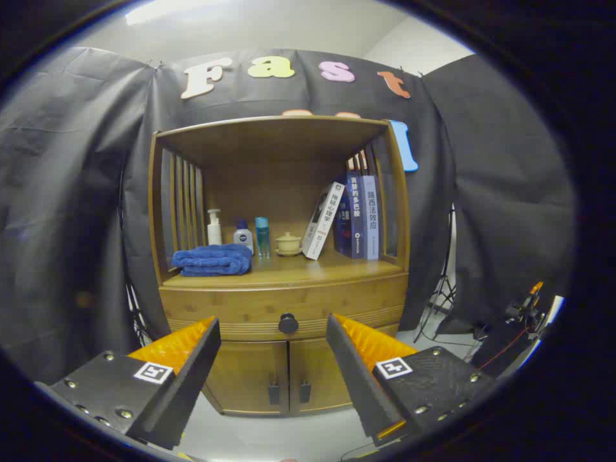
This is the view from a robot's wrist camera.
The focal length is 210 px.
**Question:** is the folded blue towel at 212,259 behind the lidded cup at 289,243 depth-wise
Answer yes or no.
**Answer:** no

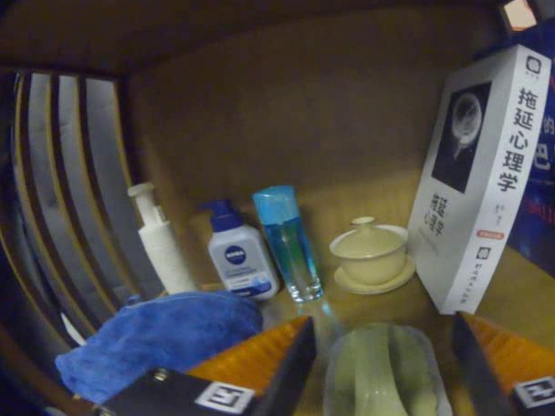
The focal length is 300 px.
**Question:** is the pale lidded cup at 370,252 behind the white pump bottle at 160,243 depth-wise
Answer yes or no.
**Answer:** no

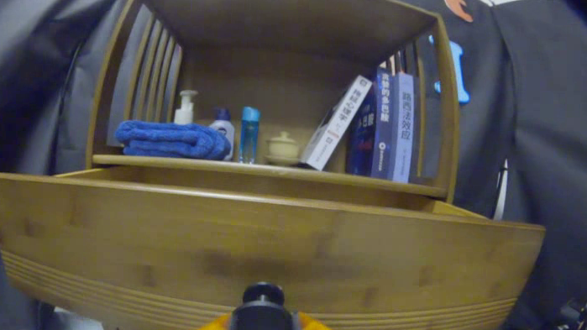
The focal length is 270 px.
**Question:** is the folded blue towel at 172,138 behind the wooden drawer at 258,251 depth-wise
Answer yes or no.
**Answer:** yes

